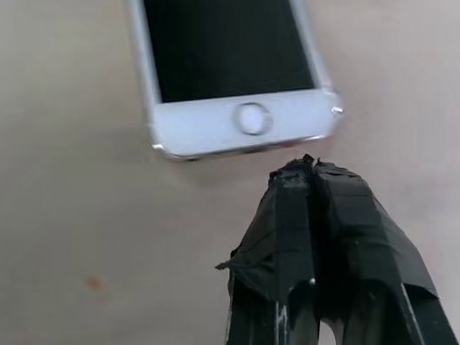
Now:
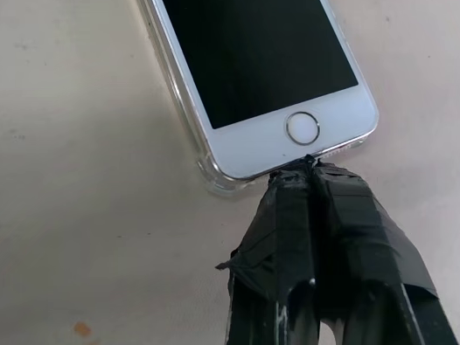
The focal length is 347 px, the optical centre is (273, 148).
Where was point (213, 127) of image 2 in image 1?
moved
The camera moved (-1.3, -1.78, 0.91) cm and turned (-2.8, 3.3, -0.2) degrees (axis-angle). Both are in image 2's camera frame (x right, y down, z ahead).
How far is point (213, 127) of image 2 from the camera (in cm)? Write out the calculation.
Same point in image 1: it moved, so can't triangulate
Estimated depth ≈ 9.6 cm
